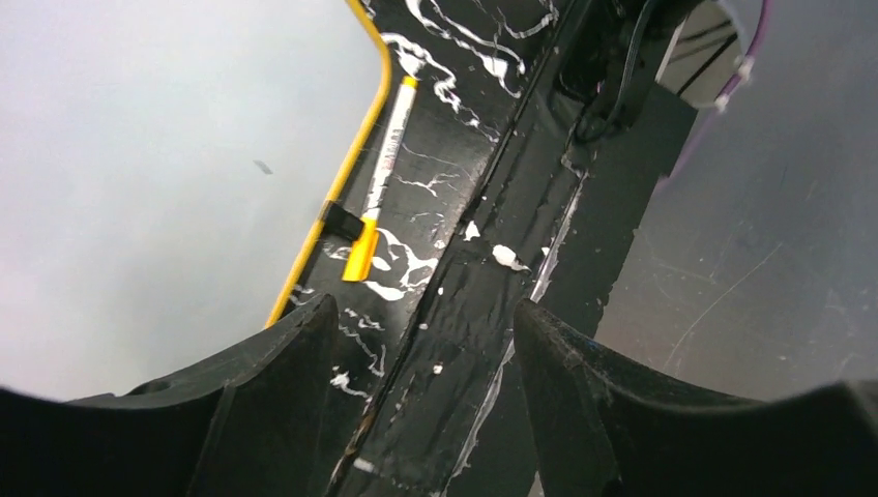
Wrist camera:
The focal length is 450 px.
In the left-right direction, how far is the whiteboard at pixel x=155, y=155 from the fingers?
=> left: 4.2 inches
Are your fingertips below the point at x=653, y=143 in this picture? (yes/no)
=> yes
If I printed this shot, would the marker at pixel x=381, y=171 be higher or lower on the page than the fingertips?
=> higher
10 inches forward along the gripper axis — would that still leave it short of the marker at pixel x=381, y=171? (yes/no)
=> no
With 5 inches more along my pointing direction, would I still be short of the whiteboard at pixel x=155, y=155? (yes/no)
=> no
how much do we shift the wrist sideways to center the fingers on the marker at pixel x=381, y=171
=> left: 1.2 inches
